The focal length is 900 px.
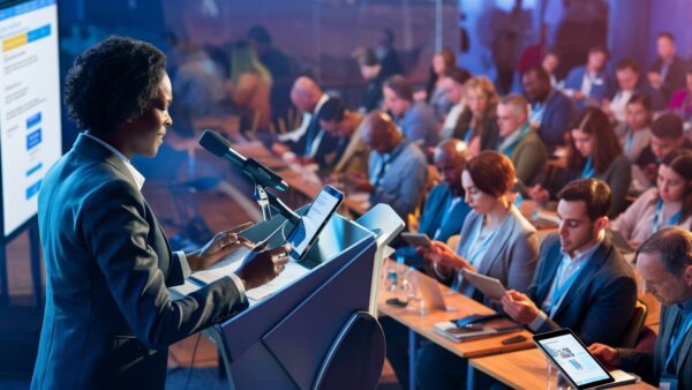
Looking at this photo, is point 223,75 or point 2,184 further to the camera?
point 223,75

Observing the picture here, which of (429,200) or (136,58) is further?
(429,200)

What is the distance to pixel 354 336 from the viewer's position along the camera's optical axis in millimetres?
2141

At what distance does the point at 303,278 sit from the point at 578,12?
10777mm

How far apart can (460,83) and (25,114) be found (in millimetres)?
6259

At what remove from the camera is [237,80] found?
10.5 metres

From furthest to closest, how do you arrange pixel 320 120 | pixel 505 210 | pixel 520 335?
1. pixel 320 120
2. pixel 505 210
3. pixel 520 335

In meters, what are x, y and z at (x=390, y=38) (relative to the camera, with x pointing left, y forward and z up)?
(-0.57, 11.57, 2.02)

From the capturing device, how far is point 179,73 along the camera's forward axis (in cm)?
999

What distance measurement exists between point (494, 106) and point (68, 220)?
23.6ft

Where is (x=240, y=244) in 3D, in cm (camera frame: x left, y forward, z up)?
(30, 253, -14)

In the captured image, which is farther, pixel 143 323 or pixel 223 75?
pixel 223 75

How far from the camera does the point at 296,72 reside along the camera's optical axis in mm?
10750

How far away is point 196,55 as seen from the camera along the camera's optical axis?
1014 centimetres

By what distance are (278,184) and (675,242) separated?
156cm

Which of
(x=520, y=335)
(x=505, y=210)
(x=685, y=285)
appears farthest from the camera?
(x=505, y=210)

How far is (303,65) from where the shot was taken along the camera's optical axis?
1081 centimetres

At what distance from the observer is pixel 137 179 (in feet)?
6.99

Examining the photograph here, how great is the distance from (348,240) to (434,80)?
373 inches

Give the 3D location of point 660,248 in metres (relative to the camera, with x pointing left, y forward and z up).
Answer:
(-1.09, 3.12, -0.19)

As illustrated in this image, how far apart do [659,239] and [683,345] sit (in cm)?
38

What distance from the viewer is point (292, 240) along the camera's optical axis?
7.72 feet

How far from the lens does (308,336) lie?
211cm
